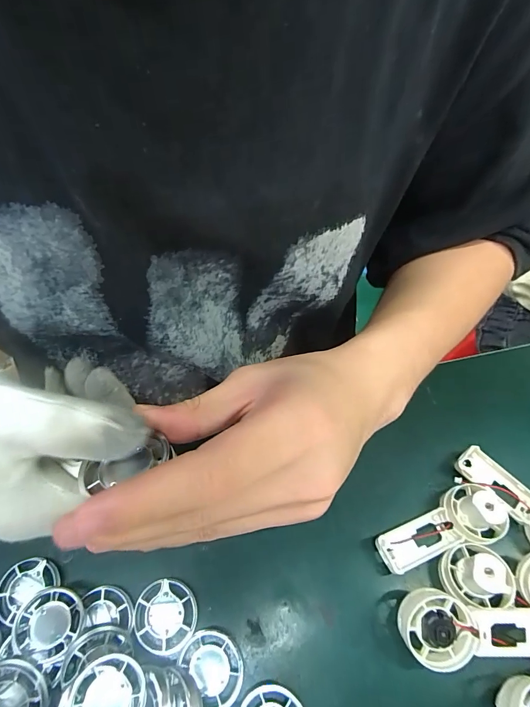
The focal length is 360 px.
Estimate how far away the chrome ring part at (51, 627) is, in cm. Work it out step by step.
Edge pixels: (69, 589), (26, 659)
Physical size ≈ 4.9 cm
Size in the image = √((69 − 26)² + (659 − 589)²) = 82 px
Distance = focal length × physical size / size in the image = 360 × 4.9 / 82 = 21.5 cm
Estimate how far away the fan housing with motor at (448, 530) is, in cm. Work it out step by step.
Edge pixels: (375, 548), (507, 503)
Physical size ≈ 9.3 cm
Size in the image = √((507 − 375)² + (548 − 503)²) = 139 px
Distance = focal length × physical size / size in the image = 360 × 9.3 / 139 = 24.1 cm
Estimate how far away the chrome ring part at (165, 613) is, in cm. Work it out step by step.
Edge pixels: (165, 578), (165, 657)
Physical size ≈ 5.0 cm
Size in the image = 657 − 578 = 79 px
Distance = focal length × physical size / size in the image = 360 × 5.0 / 79 = 22.8 cm
